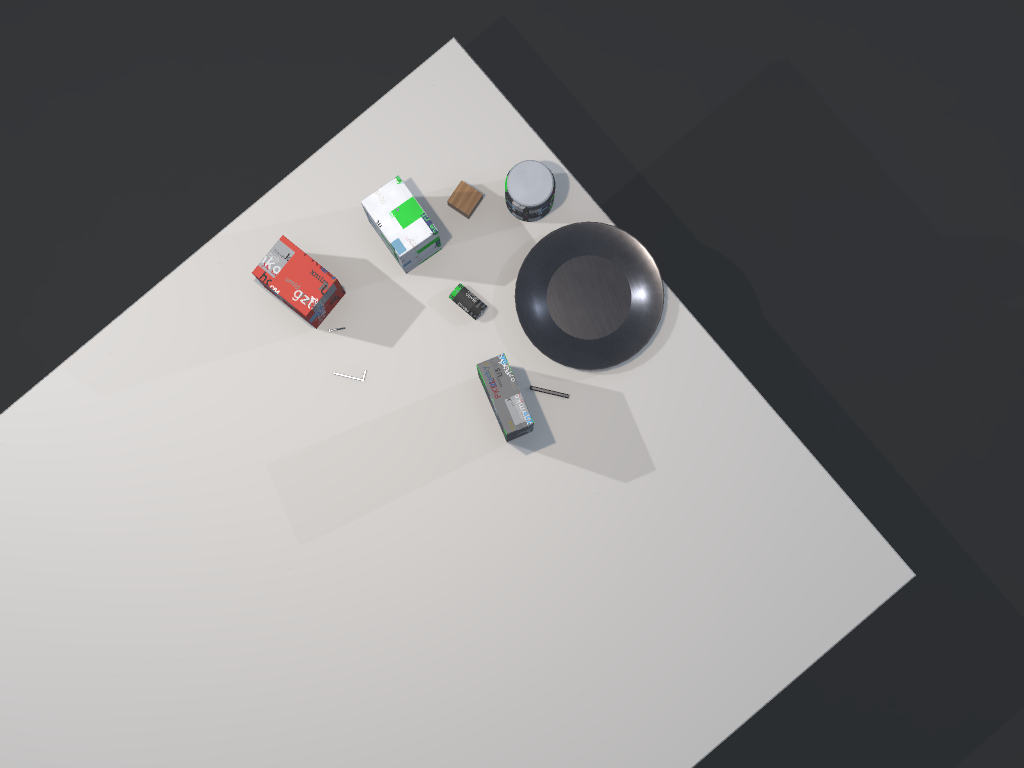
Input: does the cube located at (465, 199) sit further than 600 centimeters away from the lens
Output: no
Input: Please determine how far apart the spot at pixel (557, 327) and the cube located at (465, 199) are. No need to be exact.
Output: 22 centimeters
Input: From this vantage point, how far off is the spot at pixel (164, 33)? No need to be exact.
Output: 391 centimeters
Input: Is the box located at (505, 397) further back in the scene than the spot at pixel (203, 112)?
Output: no
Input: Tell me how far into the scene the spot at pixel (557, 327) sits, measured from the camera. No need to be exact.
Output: 309 centimeters
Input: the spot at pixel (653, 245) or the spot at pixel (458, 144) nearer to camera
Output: the spot at pixel (458, 144)
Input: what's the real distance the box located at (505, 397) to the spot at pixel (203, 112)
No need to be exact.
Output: 123 centimeters
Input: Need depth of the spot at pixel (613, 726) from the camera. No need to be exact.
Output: 305 centimeters
